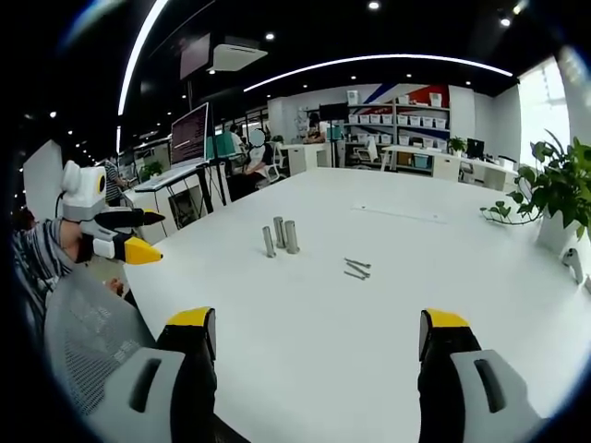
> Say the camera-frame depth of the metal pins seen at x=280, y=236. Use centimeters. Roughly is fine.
Estimated at 40 cm.
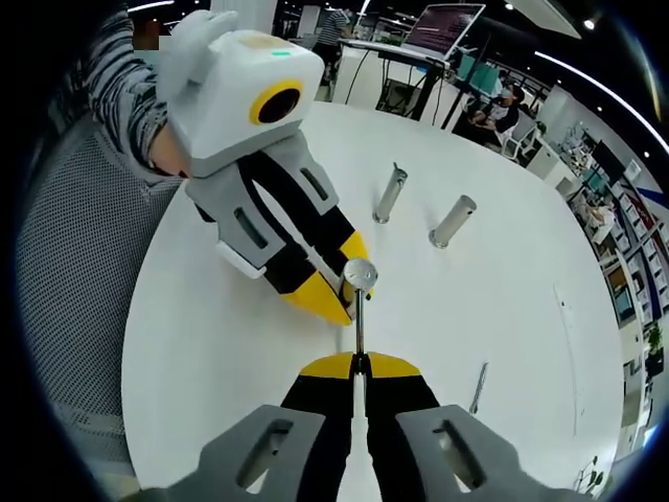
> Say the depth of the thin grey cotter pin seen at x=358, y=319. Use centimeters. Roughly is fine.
Estimated at 12 cm.
